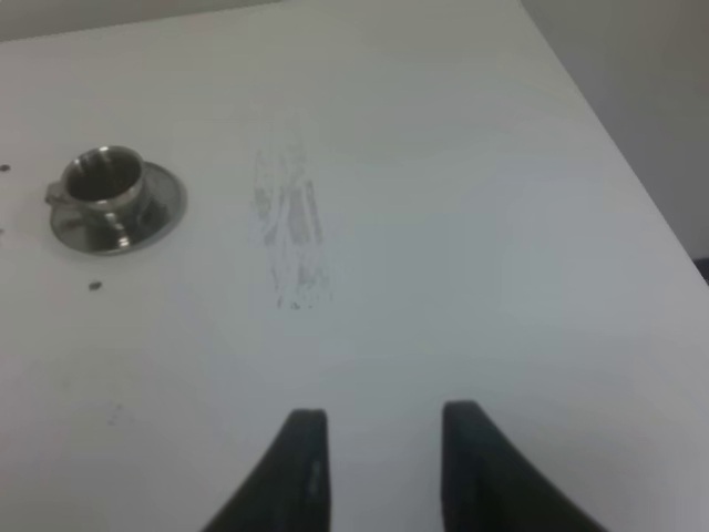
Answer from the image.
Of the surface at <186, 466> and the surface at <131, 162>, the surface at <131, 162> is higher.
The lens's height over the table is 13.6 inches.
